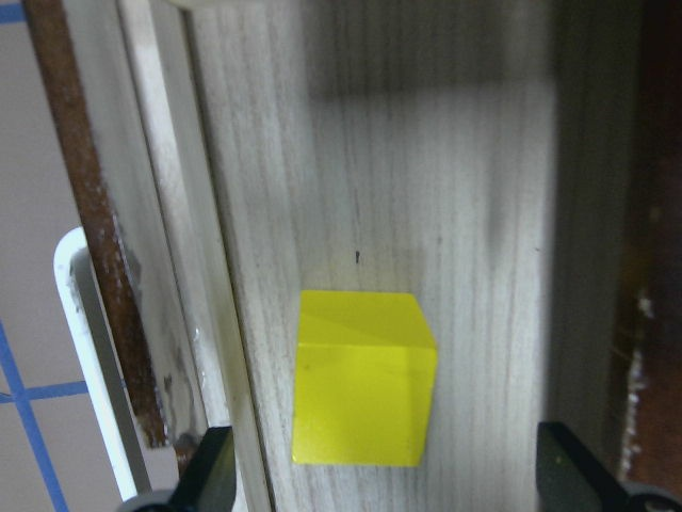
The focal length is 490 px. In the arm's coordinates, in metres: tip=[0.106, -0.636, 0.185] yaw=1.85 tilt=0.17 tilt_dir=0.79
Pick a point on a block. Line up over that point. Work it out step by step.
Block: pixel (366, 354)
Spot straight below the gripper: (375, 407)
Offset right in the image ≈ -0.003 m
Offset up in the image ≈ 0.021 m
Image right, in the arm's axes = (cos(yaw), sin(yaw)) = (cos(1.85), sin(1.85)) = (-0.276, 0.961)
Image up, in the arm's axes = (-sin(yaw), cos(yaw)) = (-0.961, -0.276)
Move = offset right × image right + offset up × image up = -0.003 × (-0.276, 0.961) + 0.021 × (-0.961, -0.276) = (-0.019, -0.009) m
Goal = tip + move = (0.106, -0.636) + (-0.019, -0.009) = (0.087, -0.645) m
Length of the move = √((-0.019)² + (-0.009)²) = 0.021 m
Lined up already (within 0.02 m)? 0.021 ≥ 0.02, so no
